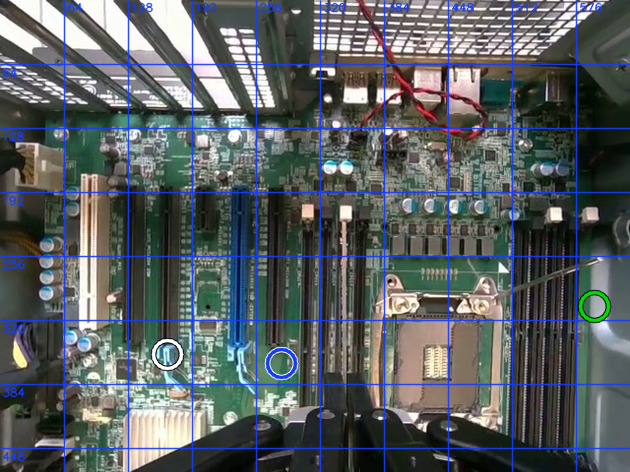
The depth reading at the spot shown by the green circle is 22.8 cm.
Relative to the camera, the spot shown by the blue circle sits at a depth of 22.8 cm.
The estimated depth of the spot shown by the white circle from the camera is 21.2 cm.
